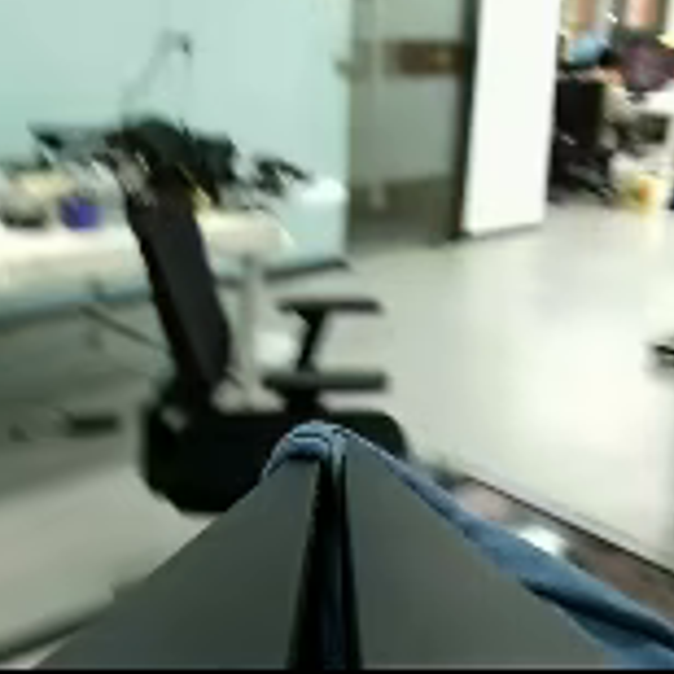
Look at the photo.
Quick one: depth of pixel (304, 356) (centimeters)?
~224.0 centimeters.

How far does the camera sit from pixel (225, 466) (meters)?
~1.989 meters.

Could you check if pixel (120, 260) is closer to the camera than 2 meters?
No.

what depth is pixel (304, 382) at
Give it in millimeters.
~1897 millimeters.

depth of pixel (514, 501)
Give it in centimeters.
~152.4 centimeters.

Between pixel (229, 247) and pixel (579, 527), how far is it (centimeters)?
~161.4 centimeters.

